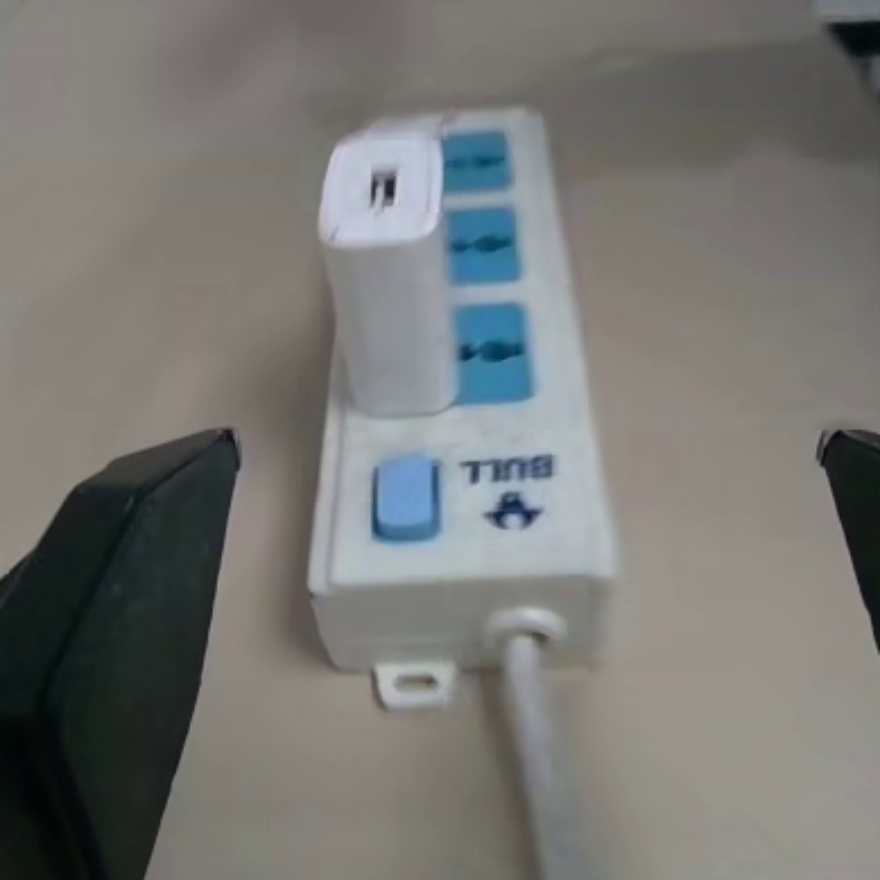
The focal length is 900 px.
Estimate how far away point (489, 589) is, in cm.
15.4
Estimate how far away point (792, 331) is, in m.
0.23
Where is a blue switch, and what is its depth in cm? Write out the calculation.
Position in the image: (406, 482)
Edge pixels: (374, 498), (437, 498)
Size in the image = 437 - 374 = 63 px
Actual size ≈ 1.1 cm
Depth = focal length × actual size / size in the image = 900 × 1.1 / 63 = 15.7 cm
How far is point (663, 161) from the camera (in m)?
0.29
